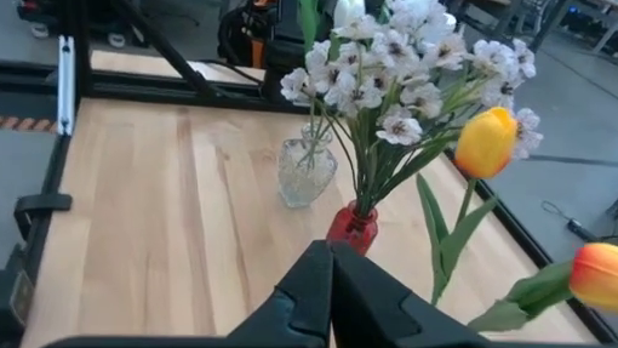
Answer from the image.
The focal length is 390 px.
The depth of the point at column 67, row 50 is 60.2 cm.
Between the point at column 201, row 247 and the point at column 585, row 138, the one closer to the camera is the point at column 201, row 247.
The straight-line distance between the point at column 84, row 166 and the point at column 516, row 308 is 55.6 cm.
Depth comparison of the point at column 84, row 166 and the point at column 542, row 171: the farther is the point at column 542, row 171.
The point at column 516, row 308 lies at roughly 25.2 cm from the camera.
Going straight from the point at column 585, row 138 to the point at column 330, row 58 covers 390.1 cm.
